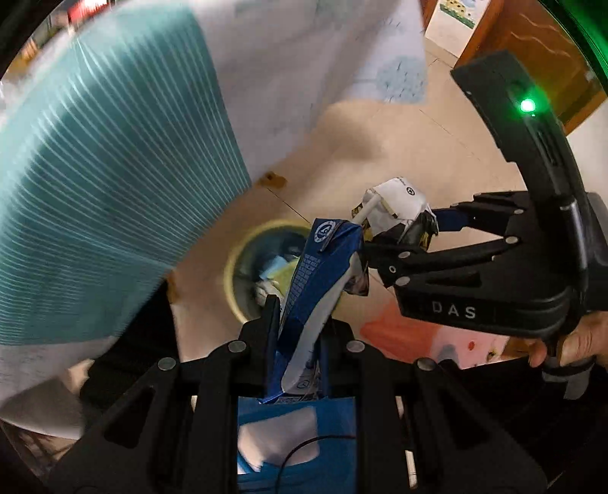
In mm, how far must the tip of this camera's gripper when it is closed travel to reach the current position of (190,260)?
782

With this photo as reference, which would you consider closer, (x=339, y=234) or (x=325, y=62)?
(x=339, y=234)

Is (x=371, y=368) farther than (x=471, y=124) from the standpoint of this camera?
No

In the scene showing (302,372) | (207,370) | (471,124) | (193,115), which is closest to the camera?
(207,370)

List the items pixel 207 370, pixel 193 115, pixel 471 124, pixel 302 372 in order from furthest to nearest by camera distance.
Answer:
pixel 471 124 → pixel 193 115 → pixel 302 372 → pixel 207 370

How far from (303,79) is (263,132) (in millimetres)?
58

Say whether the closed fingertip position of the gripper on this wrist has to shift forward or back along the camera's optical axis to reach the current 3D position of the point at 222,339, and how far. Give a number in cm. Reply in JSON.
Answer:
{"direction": "forward", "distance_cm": 61.5}

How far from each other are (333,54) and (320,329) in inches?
8.35

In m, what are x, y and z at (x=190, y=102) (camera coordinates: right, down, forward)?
(-0.063, -0.082, 0.109)

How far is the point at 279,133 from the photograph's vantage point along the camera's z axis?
198 millimetres

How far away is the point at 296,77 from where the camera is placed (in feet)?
0.505

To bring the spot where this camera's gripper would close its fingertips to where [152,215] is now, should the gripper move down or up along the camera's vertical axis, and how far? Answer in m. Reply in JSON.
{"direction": "up", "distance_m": 0.054}

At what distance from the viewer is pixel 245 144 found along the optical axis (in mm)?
178

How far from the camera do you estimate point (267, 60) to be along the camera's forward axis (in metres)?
0.122

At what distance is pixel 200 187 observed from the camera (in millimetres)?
174

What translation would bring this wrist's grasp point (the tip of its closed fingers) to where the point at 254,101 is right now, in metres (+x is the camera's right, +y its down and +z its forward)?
(-0.032, -0.137, 0.017)

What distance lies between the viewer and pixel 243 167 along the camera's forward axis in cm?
19.8

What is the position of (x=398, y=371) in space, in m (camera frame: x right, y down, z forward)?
(0.034, 0.045, 0.066)

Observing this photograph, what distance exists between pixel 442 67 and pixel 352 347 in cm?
206.8

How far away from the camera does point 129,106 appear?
0.079m

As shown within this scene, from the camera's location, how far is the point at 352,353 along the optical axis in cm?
7.2

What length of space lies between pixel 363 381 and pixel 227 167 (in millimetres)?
179

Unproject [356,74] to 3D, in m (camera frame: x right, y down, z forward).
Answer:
(0.068, -0.197, 0.219)

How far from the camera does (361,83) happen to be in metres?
0.245

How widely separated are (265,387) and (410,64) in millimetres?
359

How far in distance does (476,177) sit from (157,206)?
4.273 ft

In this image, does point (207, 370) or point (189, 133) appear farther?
point (189, 133)
